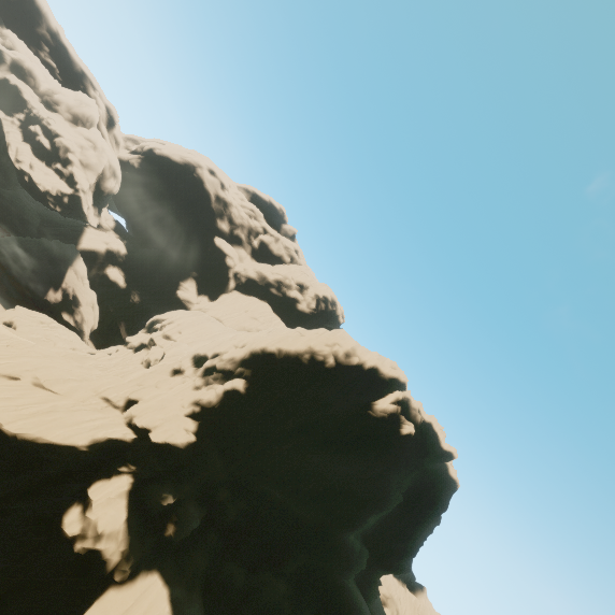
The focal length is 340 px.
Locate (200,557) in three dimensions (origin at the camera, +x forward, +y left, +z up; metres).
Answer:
(26.90, 8.29, -19.41)

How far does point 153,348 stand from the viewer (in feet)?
146

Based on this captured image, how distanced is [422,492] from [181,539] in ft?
87.4

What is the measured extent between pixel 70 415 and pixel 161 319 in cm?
3031

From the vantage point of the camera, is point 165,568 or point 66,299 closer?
point 165,568

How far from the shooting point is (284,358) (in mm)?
30977

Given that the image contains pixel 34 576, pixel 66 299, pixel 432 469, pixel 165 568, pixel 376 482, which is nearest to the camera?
pixel 34 576

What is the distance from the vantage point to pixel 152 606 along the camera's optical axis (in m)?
22.0

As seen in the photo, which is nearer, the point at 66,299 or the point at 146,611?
the point at 146,611

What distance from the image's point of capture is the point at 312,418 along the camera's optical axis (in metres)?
30.4

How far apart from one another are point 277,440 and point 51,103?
276 ft

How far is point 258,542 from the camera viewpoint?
3084 centimetres

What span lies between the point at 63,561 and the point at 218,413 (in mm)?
13035

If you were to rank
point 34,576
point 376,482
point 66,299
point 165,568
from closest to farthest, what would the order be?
1. point 34,576
2. point 165,568
3. point 376,482
4. point 66,299

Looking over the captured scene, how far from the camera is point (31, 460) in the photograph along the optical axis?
22013 mm

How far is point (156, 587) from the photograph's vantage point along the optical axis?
23139 millimetres

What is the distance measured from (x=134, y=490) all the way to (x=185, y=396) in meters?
8.36

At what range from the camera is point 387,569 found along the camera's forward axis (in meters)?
40.1

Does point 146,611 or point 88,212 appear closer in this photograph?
point 146,611

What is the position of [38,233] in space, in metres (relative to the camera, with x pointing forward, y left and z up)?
(79.84, 61.91, 16.88)

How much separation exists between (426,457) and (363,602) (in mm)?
15652

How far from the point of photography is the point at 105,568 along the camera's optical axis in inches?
855

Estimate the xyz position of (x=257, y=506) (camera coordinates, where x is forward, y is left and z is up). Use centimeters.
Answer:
(3147, 454, -1818)
